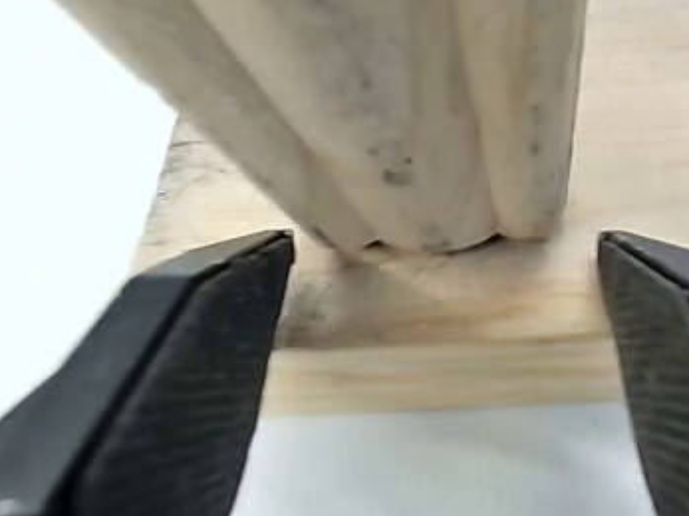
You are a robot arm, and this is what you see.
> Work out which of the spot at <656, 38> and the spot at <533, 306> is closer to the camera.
The spot at <533, 306>
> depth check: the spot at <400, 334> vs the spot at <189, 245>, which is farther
The spot at <189, 245>
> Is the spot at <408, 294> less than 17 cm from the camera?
Yes
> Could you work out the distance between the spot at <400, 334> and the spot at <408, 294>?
0.7 cm
